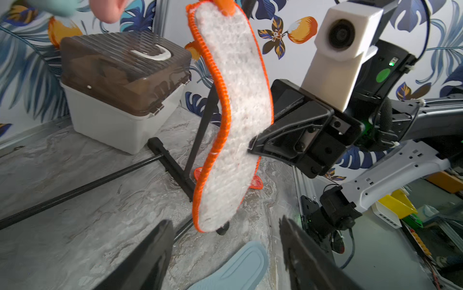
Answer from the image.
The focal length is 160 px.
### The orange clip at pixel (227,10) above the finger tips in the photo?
yes

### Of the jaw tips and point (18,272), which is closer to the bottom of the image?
point (18,272)

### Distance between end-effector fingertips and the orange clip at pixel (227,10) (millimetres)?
~132 mm

